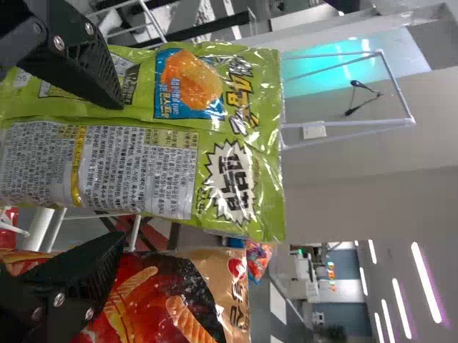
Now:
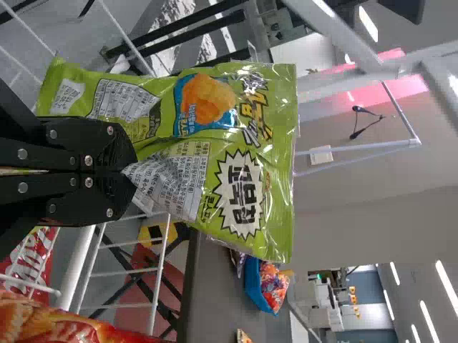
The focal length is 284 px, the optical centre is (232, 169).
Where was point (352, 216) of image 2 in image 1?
[339, 192]
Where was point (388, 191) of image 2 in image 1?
[377, 170]
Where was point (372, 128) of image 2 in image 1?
[368, 105]
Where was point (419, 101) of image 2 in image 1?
[418, 81]
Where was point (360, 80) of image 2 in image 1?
[373, 22]
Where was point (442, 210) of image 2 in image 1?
[427, 191]
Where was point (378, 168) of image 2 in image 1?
[370, 147]
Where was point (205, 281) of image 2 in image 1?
[190, 246]
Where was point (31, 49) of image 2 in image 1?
out of view
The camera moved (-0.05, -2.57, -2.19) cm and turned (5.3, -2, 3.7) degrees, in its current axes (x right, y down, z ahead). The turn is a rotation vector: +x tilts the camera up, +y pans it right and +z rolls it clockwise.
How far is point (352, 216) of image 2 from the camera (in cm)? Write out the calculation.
Same point in image 1: (339, 192)
Lens distortion: small
With the camera's turn undone = (339, 192) rotated by (-5.3, 2, -3.7) degrees = (354, 212)
Parallax in y = 212 − 216 = -4 px, too small to triangulate
Depth by eye ≈ 142.4 cm
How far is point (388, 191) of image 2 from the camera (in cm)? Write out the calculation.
Same point in image 1: (377, 170)
Lens distortion: small
With the camera's turn undone = (377, 170) rotated by (-5.3, 2, -3.7) degrees = (391, 187)
Parallax in y = 187 − 191 = -4 px, too small to triangulate
Depth by eye ≈ 130.7 cm
